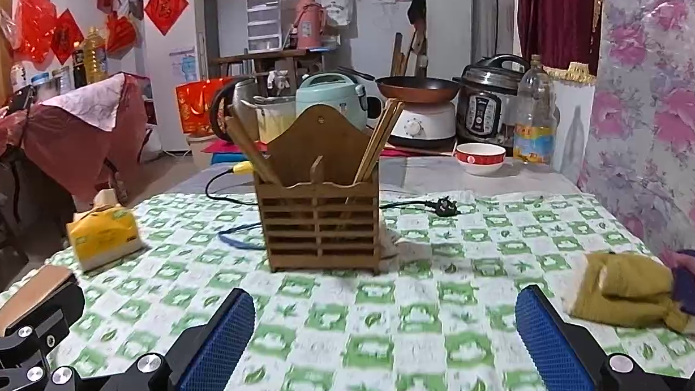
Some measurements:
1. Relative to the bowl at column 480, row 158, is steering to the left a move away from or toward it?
away from
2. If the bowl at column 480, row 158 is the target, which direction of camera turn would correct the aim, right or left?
right
